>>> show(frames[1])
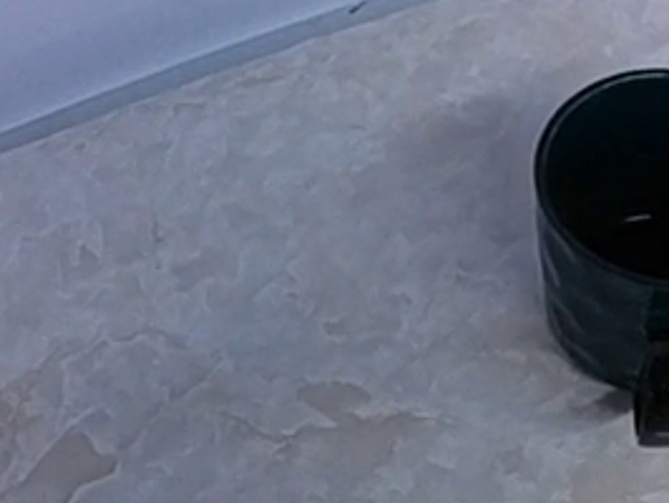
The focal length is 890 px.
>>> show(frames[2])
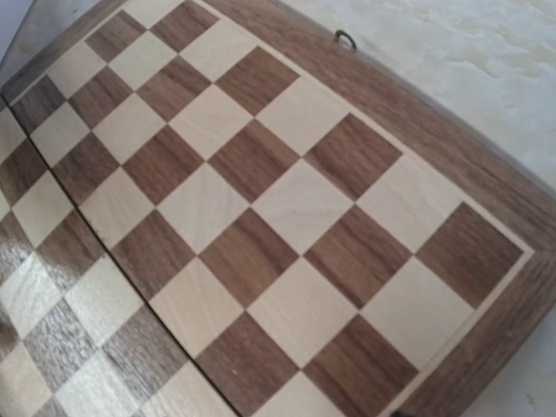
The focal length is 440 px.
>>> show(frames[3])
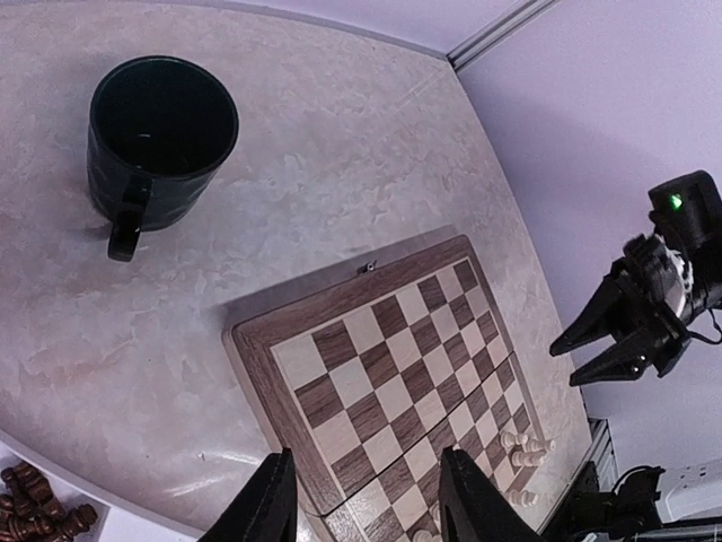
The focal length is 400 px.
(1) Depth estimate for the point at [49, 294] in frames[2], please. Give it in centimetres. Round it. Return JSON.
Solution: {"answer_cm": 19}
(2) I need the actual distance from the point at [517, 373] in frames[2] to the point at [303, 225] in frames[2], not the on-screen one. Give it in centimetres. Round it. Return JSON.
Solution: {"answer_cm": 11}
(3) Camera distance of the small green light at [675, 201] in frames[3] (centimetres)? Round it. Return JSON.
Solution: {"answer_cm": 27}
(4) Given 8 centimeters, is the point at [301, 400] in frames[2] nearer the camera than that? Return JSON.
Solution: {"answer": false}
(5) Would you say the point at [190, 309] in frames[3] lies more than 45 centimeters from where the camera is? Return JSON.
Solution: {"answer": false}
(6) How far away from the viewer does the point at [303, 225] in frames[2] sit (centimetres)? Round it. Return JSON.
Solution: {"answer_cm": 17}
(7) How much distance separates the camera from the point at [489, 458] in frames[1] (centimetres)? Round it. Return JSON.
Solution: {"answer_cm": 31}
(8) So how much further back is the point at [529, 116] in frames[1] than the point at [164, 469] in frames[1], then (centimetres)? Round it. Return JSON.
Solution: {"answer_cm": 6}
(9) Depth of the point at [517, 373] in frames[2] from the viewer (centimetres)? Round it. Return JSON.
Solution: {"answer_cm": 16}
